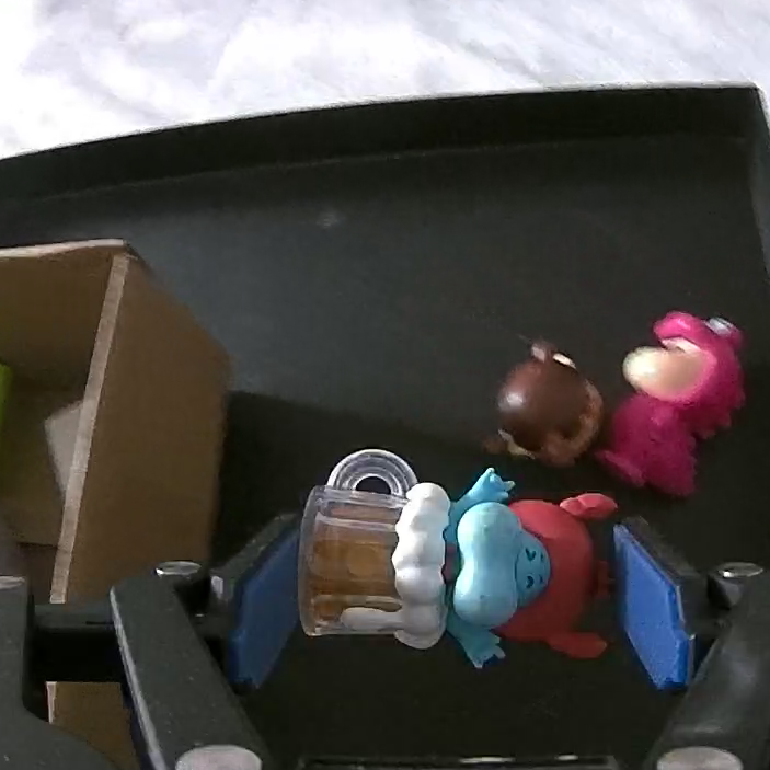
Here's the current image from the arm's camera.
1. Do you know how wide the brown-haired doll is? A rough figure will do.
35 mm.
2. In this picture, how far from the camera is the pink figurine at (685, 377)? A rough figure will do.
266 mm.
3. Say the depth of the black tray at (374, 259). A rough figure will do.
339 mm.
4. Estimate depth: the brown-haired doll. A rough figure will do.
263 mm.
